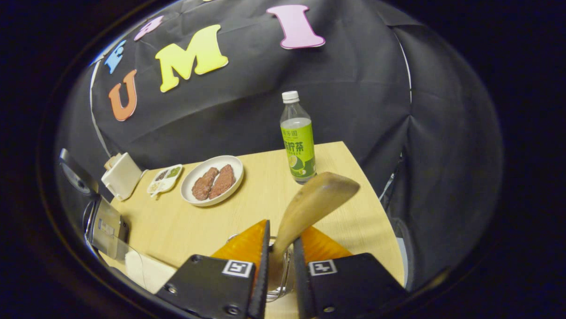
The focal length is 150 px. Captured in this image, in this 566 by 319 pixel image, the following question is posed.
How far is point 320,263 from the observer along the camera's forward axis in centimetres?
6.4

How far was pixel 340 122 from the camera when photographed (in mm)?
560

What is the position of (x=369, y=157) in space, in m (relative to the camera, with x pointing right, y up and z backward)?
(0.417, 0.015, -0.637)

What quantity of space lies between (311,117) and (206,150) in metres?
0.493

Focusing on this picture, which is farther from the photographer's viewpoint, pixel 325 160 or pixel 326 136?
pixel 326 136

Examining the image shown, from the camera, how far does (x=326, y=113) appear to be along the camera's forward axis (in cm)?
54.6

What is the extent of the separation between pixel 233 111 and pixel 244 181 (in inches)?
13.32

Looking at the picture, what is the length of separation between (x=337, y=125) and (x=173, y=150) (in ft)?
2.587

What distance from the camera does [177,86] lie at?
458 millimetres

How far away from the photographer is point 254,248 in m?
0.090

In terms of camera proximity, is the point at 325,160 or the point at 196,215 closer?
the point at 196,215

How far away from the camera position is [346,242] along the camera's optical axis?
19.7cm

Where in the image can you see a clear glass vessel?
(278, 290)

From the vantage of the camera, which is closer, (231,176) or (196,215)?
(196,215)

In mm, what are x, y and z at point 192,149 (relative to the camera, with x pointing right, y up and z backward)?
(-434, 56, -628)

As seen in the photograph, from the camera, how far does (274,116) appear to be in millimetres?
565

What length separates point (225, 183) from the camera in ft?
1.208

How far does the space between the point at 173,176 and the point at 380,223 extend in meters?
0.639
